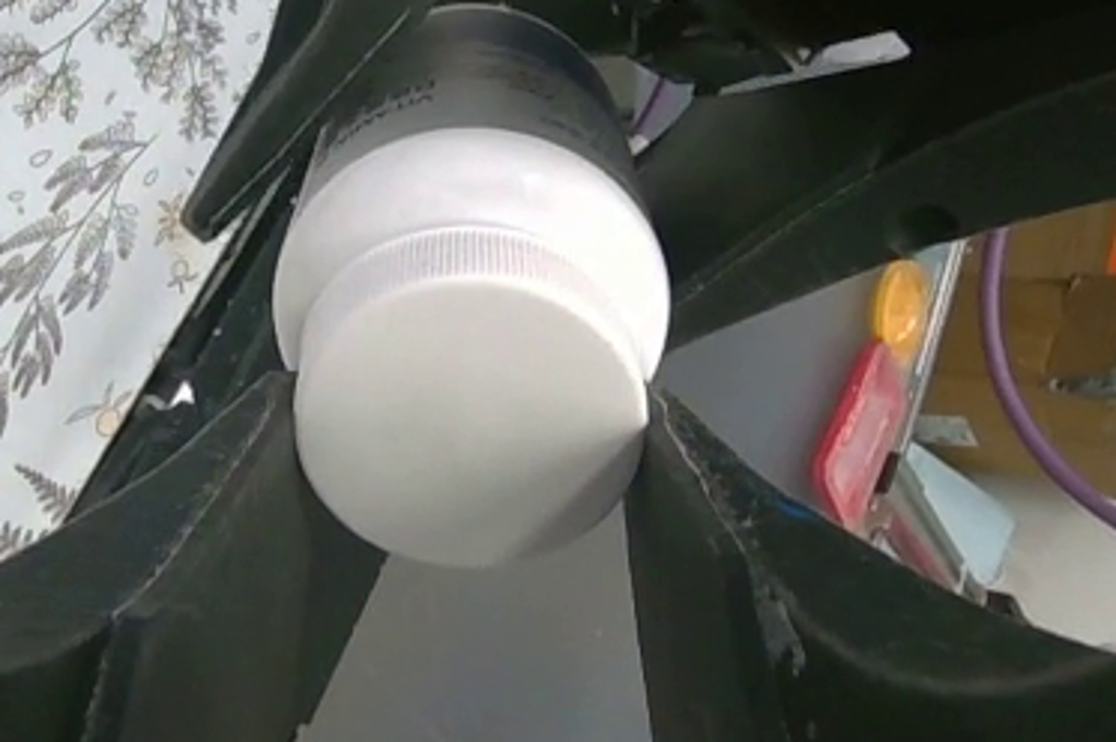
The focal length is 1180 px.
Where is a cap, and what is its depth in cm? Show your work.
Location: (471, 345)
Opposite edges: (297, 396), (644, 396)
Size in the image = 644 - 297 = 347 px
Actual size ≈ 3.8 cm
Distance = focal length · actual size / size in the image = 1180 · 3.8 / 347 = 12.9 cm
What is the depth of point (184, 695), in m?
0.085
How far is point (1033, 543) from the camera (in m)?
2.239
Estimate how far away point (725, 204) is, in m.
0.177
